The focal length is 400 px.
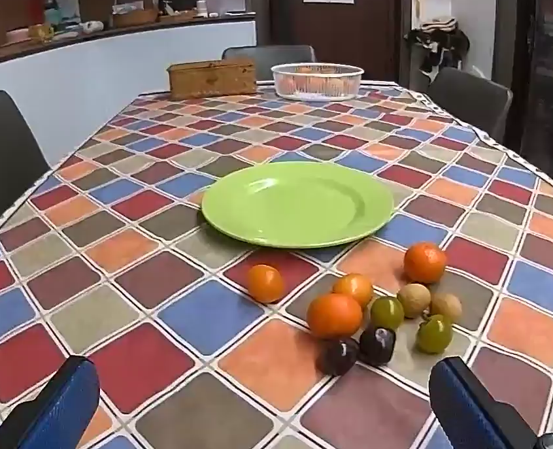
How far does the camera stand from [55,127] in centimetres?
150.3

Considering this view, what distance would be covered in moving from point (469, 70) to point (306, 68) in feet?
4.82

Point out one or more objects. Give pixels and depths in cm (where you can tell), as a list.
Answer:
- empty green plate [298,202]: 48.6 cm
- clear basket [317,81]
- wicker box [210,78]: 109.6 cm

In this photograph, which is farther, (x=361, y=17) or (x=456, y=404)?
(x=361, y=17)

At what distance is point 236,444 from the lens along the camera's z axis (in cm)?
21.6

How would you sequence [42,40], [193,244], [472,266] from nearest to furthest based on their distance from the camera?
[472,266] < [193,244] < [42,40]

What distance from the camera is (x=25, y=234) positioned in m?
0.45

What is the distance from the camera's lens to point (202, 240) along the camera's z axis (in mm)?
425

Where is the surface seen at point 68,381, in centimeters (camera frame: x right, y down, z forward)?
(-5.3, 3.9, 8.7)

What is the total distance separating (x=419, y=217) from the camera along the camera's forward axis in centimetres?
46.0

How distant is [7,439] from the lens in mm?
61

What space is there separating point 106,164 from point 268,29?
6.717 feet

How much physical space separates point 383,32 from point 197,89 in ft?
6.07

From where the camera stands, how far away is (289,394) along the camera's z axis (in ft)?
0.82

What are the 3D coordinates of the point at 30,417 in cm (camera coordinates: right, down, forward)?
(-5.4, 4.2, 6.9)

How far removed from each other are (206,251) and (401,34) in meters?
2.45

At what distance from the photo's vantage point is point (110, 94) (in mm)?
2042
